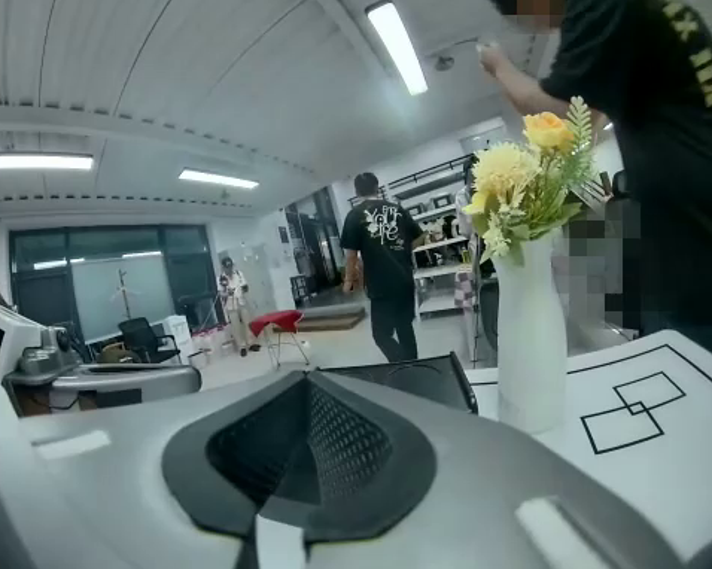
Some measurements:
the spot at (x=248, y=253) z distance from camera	163.3 inches
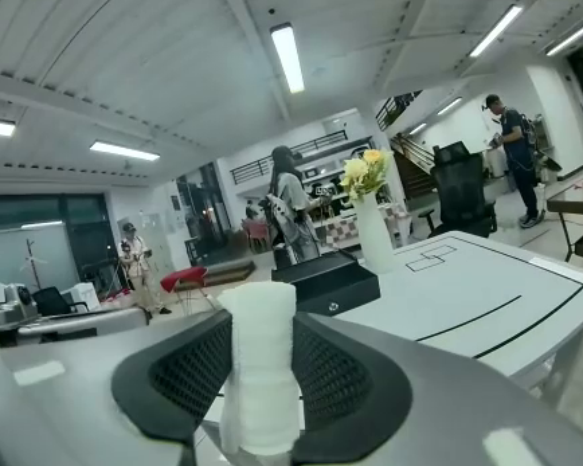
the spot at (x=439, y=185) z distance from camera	71.6 inches
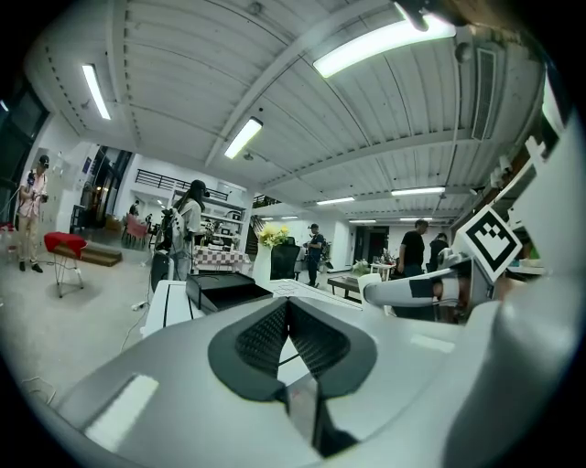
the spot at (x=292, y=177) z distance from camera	138.5 inches
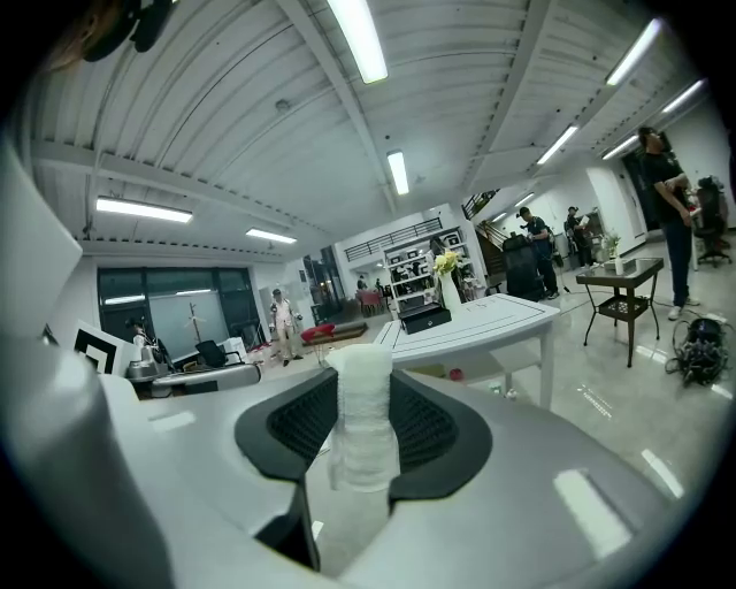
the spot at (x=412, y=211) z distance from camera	168.1 inches
